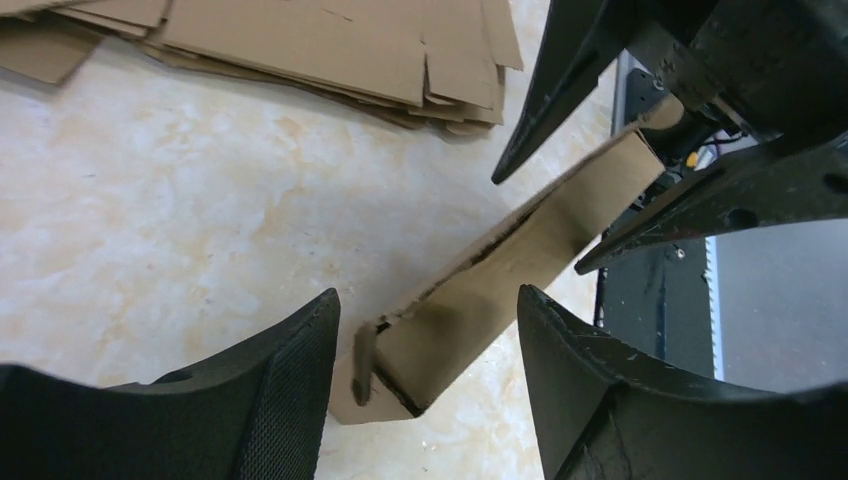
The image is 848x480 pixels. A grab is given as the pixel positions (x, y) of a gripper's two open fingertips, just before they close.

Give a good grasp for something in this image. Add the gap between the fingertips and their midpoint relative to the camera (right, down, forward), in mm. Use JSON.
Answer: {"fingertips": [[433, 242], [512, 350]], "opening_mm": 58, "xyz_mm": [18, 24, 191]}

